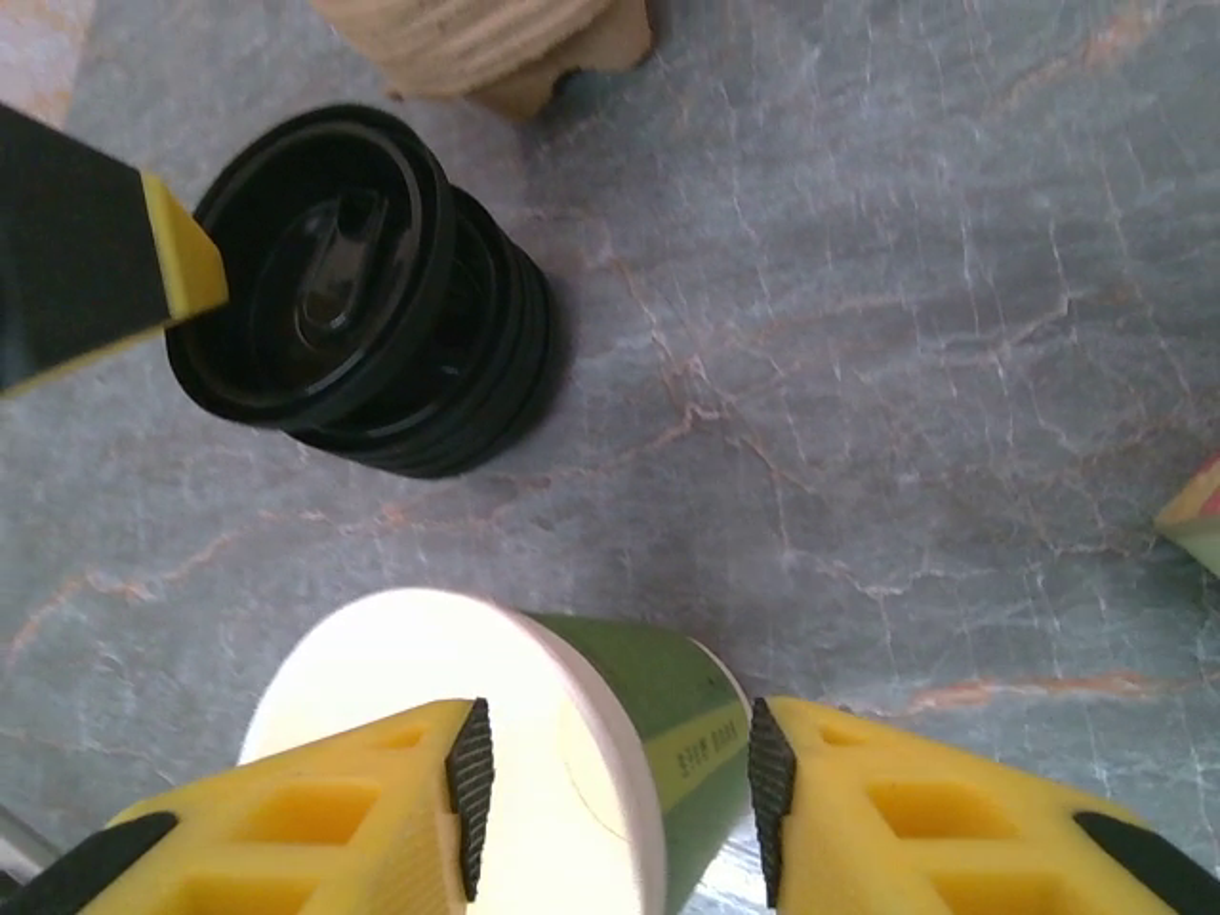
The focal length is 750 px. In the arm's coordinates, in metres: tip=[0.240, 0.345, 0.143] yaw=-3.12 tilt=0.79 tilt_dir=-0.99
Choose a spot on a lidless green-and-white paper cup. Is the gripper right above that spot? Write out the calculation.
Lidless green-and-white paper cup: at (620, 729)
Going straight down, the gripper lands at: (839, 660)
Gap right in the image ≈ -0.013 m
Gap up in the image ≈ -0.004 m
Image right, in the arm's axes = (cos(yaw), sin(yaw)) = (cos(-3.12), sin(-3.12)) = (-1.000, -0.022)
Image up, in the arm's axes = (-sin(yaw), cos(yaw)) = (0.022, -1.000)
Move = gap right · image right + gap up · image up = -0.013 · (-1.000, -0.022) + (-0.004) · (0.022, -1.000) = (0.013, 0.004) m
Target = tip + move = (0.240, 0.345) + (0.013, 0.004) = (0.253, 0.349) m
Length of the move = √(0.013² + 0.004²) = 0.014 m
Lined up (within 0.02 m)? 0.014 < 0.02, so yes
